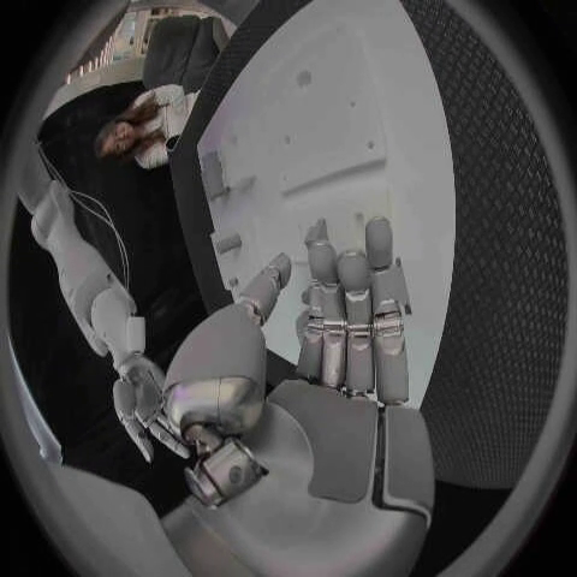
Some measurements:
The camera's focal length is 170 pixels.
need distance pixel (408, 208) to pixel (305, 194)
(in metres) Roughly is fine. Roughly 0.10 metres.
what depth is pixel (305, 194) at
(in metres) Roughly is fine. Roughly 0.16 metres.
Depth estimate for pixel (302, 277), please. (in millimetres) Roughly 199 millimetres.
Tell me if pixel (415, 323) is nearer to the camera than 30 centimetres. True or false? True.
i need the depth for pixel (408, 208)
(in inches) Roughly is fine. Roughly 4 inches.
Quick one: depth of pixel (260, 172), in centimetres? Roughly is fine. Roughly 18 centimetres.
